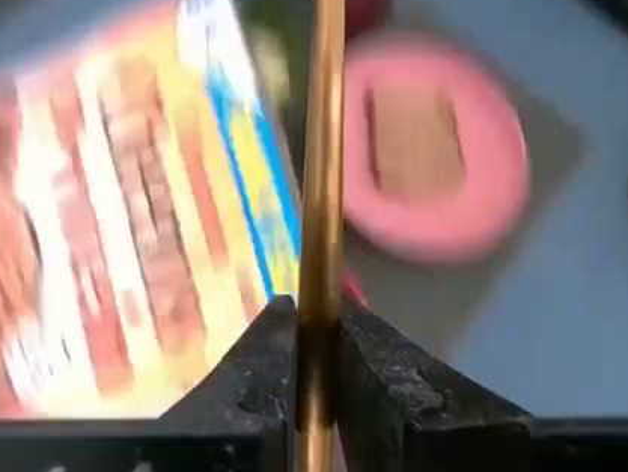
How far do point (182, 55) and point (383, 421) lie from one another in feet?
0.837

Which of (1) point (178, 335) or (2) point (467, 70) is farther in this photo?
(2) point (467, 70)

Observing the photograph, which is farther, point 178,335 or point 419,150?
point 419,150

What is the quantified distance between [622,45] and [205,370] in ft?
1.888

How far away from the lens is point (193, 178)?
25.9 cm

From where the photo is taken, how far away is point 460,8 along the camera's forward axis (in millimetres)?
533

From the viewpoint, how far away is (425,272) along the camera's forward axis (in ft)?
1.417

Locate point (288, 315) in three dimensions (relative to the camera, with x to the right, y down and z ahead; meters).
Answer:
(-0.005, 0.015, 0.091)

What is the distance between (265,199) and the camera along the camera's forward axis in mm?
254

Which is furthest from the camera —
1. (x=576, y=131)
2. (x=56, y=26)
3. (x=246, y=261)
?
(x=576, y=131)

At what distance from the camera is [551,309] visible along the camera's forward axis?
1.471ft

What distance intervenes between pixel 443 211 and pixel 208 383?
1.318 ft

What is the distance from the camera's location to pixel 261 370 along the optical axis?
69 millimetres

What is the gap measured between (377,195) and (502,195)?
0.112 metres

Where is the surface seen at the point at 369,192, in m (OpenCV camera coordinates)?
(0.048, -0.039, 0.437)

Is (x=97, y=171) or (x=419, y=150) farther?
(x=419, y=150)

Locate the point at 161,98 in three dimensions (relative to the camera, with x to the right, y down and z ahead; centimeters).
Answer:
(-8.5, -7.7, 26.5)

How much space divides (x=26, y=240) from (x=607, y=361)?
0.469m

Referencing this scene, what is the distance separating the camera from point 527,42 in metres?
0.538

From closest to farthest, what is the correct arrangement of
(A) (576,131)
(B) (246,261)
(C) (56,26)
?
(B) (246,261) → (C) (56,26) → (A) (576,131)

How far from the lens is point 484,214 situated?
44.4cm

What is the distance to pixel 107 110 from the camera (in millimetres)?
272

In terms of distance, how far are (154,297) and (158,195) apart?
56 millimetres
